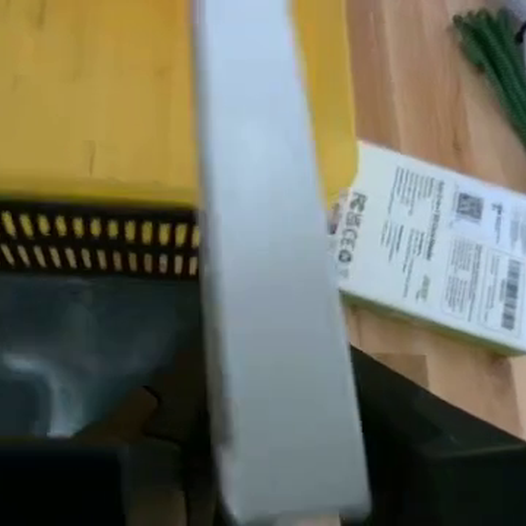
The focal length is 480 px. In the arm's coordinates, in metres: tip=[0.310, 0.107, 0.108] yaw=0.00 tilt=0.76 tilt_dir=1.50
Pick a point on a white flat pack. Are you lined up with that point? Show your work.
White flat pack: at (265, 292)
Where the gripper would land if it went straight down: (269, 350)
Offset right in the image ≈ -0.008 m
Offset up in the image ≈ -0.003 m
Image right, in the arm's axes = (cos(yaw), sin(yaw)) = (cos(0.00), sin(0.00)) = (1.000, 0.000)
Image up, in the arm's axes = (-sin(yaw), cos(yaw)) = (0.000, 1.000)
Move = offset right × image right + offset up × image up = -0.008 × (1.000, 0.000) + (-0.003) × (0.000, 1.000) = (-0.008, -0.003) m
Goal = tip + move = (0.310, 0.107) + (-0.008, -0.003) = (0.302, 0.104) m
Distance to move = √((-0.008)² + (-0.003)²) = 0.009 m
Lined up (within 0.02 m)? 0.009 < 0.02, so yes
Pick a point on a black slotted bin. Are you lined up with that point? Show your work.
Black slotted bin: at (18, 336)
Where the gripper would land if it went straight down: (269, 350)
Offset right in the image ≈ -0.098 m
Offset up in the image ≈ 0.030 m
Image right, in the arm's axes = (cos(yaw), sin(yaw)) = (cos(0.00), sin(0.00)) = (1.000, 0.000)
Image up, in the arm's axes = (-sin(yaw), cos(yaw)) = (0.000, 1.000)
Move = offset right × image right + offset up × image up = -0.098 × (1.000, 0.000) + 0.030 × (0.000, 1.000) = (-0.098, 0.030) m
Goal = tip + move = (0.310, 0.107) + (-0.098, 0.030) = (0.212, 0.137) m
Distance to move = √((-0.098)² + 0.030²) = 0.102 m
Lined up (within 0.02 m)? 0.102 ≥ 0.02, so no
